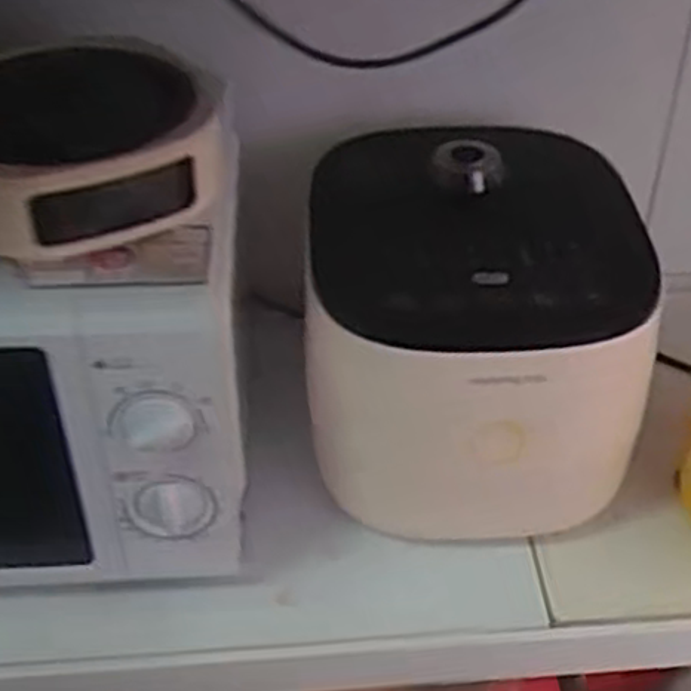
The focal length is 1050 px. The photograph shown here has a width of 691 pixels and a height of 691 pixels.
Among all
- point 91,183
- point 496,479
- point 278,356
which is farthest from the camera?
point 278,356

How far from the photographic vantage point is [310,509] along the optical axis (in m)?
0.840

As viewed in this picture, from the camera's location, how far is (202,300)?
0.644 metres

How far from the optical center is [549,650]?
0.741 m

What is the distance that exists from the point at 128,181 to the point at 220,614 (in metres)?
0.325

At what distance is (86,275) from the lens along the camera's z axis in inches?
25.45

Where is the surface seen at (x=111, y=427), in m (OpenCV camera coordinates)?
(-0.148, 0.052, 0.667)

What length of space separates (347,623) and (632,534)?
234mm

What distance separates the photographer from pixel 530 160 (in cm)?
82.8

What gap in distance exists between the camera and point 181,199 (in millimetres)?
665

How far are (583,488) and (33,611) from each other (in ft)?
1.349

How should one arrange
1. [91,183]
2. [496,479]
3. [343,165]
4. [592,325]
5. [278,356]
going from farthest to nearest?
1. [278,356]
2. [343,165]
3. [496,479]
4. [592,325]
5. [91,183]

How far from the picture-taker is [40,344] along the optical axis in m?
0.624

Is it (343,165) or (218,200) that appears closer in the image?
(218,200)

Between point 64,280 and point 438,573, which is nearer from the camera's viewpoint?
point 64,280

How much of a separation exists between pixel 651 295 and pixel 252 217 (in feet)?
1.516

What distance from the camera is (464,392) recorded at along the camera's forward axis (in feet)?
2.264

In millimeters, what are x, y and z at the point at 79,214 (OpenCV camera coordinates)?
(-155, -76, 623)

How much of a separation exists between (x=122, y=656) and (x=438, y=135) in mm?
476

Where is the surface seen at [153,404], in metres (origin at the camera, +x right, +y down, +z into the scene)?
(-0.120, 0.037, 0.660)

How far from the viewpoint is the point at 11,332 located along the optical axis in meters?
0.621

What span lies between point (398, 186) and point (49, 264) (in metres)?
0.302
